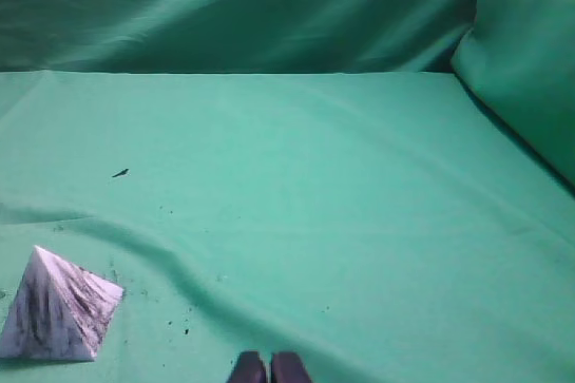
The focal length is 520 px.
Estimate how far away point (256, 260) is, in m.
0.371
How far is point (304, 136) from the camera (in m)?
0.525
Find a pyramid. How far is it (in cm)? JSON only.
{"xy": [62, 308], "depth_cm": 29.7}
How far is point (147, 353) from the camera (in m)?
0.304
